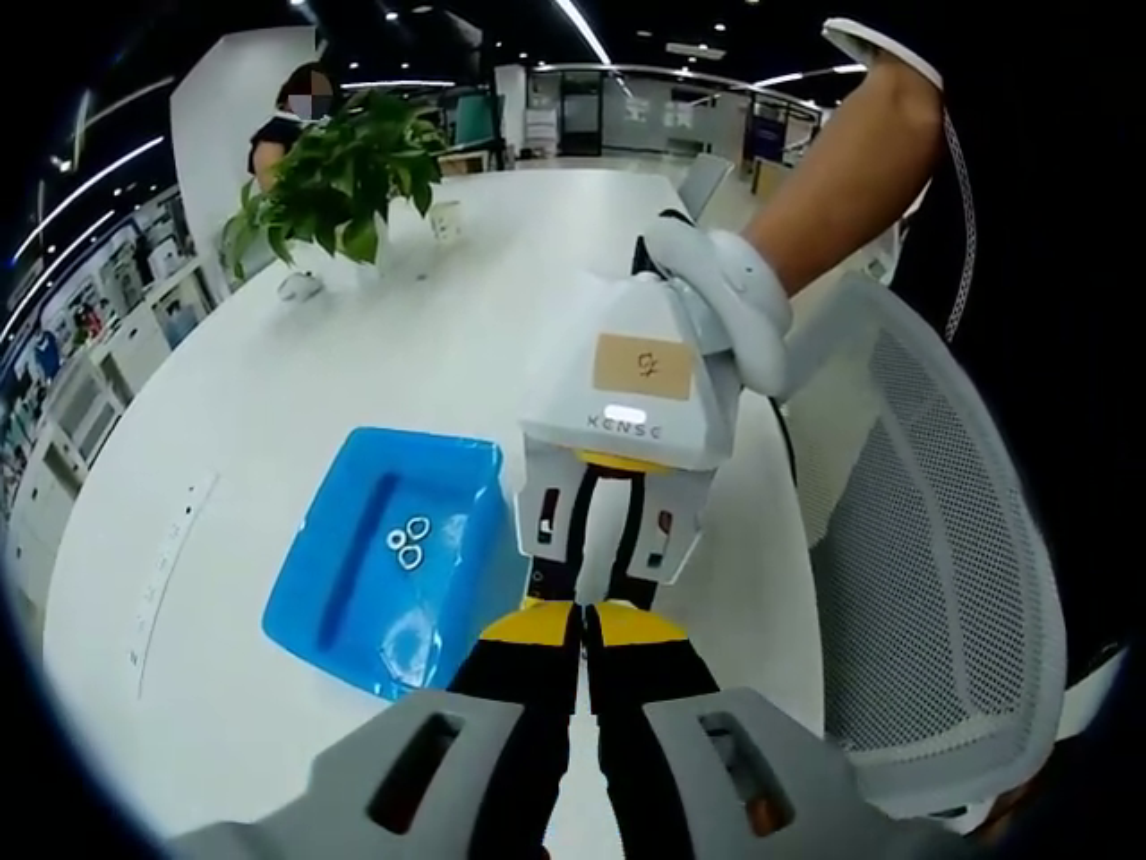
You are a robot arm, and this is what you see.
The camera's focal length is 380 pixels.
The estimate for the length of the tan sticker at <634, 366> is 3cm.
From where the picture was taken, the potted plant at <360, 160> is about 34cm away.
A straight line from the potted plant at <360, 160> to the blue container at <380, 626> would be 53cm long.
